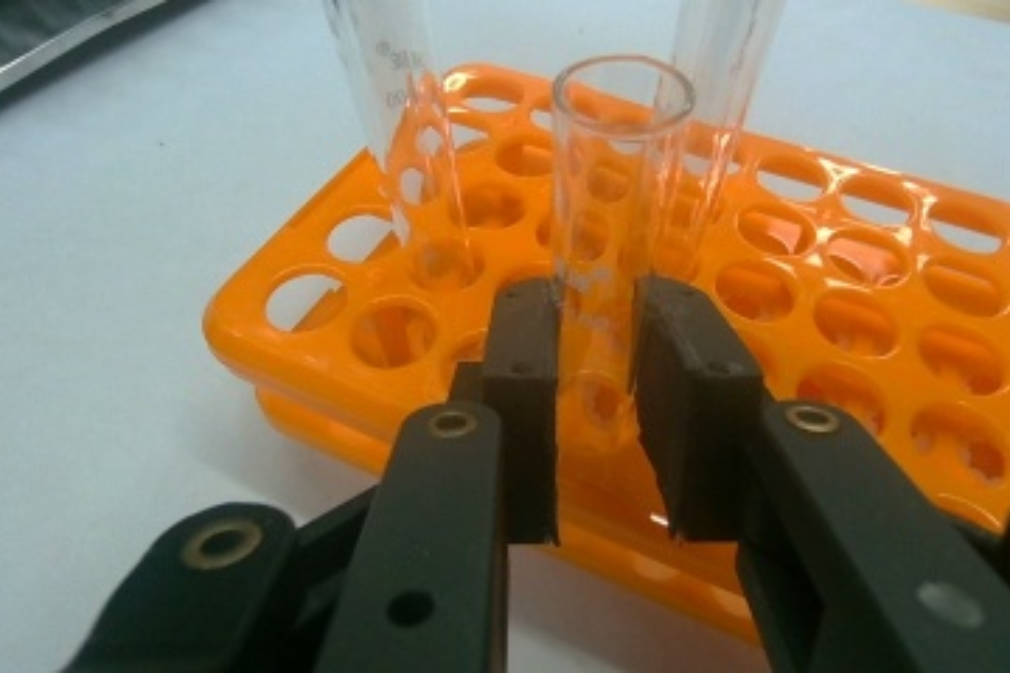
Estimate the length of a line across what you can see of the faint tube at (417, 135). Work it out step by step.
Physical size: about 1.7 cm
Edge pixels: (369, 151), (449, 126)
Size in the image = sqrt((449 - 369)^2 + (151 - 126)^2) = 84 px
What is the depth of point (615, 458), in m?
0.10
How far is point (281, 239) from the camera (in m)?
0.14
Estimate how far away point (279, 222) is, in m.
0.22
